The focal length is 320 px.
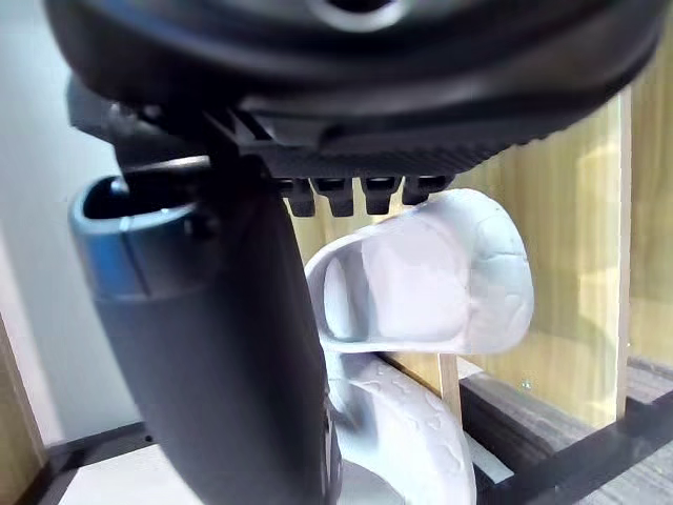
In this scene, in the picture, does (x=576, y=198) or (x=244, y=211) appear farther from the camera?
(x=576, y=198)

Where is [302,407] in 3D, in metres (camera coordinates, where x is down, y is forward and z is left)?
(0.034, 0.072, 0.009)

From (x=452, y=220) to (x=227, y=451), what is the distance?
118mm

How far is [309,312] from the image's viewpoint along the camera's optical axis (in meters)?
0.077

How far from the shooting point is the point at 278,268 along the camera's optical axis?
0.213ft

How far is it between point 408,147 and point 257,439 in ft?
0.220

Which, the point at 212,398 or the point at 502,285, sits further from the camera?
the point at 502,285

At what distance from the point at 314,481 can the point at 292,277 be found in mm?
50

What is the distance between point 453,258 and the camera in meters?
0.139

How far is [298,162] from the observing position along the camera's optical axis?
6.9cm

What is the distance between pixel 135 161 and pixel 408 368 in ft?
0.598

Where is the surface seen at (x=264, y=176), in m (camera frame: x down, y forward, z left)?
(-0.016, 0.064, 0.016)

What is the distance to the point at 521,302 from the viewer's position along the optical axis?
132 mm

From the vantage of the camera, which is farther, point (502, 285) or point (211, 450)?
point (502, 285)

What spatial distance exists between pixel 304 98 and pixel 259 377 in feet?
0.170

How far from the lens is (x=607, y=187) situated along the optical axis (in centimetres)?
21.9

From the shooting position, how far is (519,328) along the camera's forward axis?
0.429 ft

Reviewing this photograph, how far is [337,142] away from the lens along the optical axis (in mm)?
60

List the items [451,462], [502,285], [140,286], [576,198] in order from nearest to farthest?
[140,286] < [502,285] < [451,462] < [576,198]

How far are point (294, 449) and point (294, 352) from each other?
0.86 inches

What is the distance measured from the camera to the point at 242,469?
0.066 meters

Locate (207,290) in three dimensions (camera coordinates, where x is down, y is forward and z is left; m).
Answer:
(0.006, 0.053, 0.023)

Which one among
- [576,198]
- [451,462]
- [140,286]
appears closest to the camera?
[140,286]
